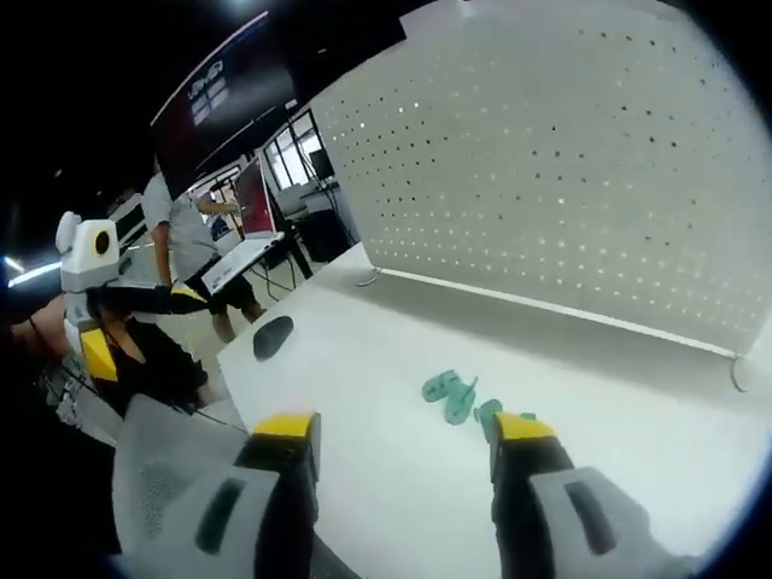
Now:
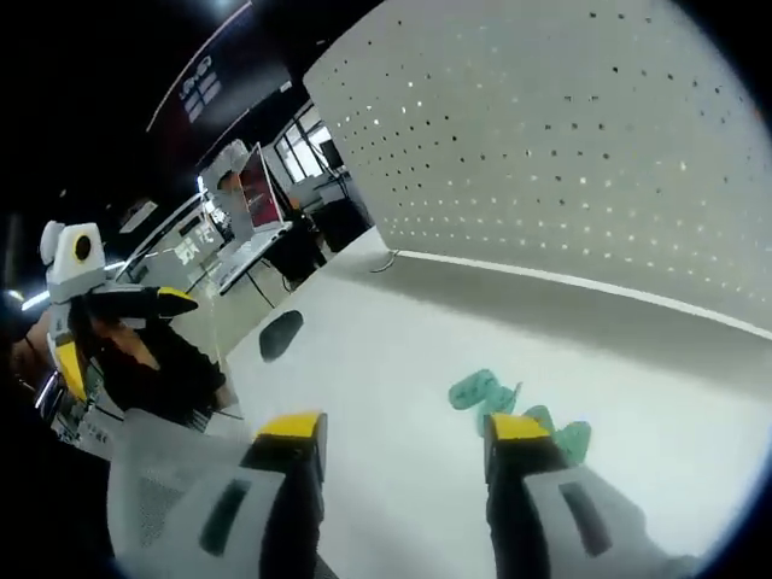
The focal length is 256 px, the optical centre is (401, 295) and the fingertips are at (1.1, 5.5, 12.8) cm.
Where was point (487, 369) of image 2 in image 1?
[451, 370]
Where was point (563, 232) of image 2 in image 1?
[532, 262]
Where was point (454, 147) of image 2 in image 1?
[441, 173]
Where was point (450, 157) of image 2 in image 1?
[436, 183]
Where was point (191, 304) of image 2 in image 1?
[200, 305]
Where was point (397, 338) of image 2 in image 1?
[379, 345]
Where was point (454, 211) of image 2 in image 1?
[433, 238]
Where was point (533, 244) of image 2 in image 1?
[498, 269]
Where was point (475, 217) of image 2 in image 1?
[451, 245]
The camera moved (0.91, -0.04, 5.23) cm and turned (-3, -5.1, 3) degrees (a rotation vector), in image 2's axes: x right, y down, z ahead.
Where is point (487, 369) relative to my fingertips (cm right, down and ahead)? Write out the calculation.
In image 1: (451, 370)
Lens distortion: too large to triangulate
Depth by eye: about 22.1 cm
Right of the camera: about 7.9 cm
Down from the camera: about 6.8 cm
From the fingertips = (right, down, depth) - fingertips = (7.9, 6.8, 22.1) - (1.1, 5.5, 12.8) = (6.8, 1.3, 9.3) cm
If I closed now, would that point be between the fingertips? no
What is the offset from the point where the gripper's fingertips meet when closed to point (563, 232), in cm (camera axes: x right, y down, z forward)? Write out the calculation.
In image 1: (532, 262)
Lens distortion: too large to triangulate
Depth by eye: about 21.8 cm
Right of the camera: about 16.6 cm
Down from the camera: about -6.5 cm
From the fingertips = (right, down, depth) - fingertips = (16.6, -6.5, 21.8) - (1.1, 5.5, 12.8) = (15.5, -12.0, 9.0) cm
If I closed now, would that point be between the fingertips? no
